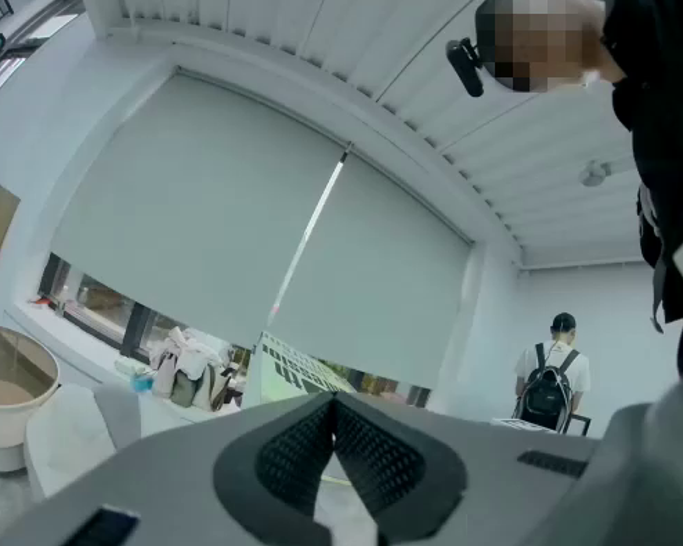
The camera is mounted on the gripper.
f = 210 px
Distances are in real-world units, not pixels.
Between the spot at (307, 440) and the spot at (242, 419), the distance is 3 cm.
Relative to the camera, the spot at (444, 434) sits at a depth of 6 cm.
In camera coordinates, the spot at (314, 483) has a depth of 7 cm.
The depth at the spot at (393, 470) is 5 cm.
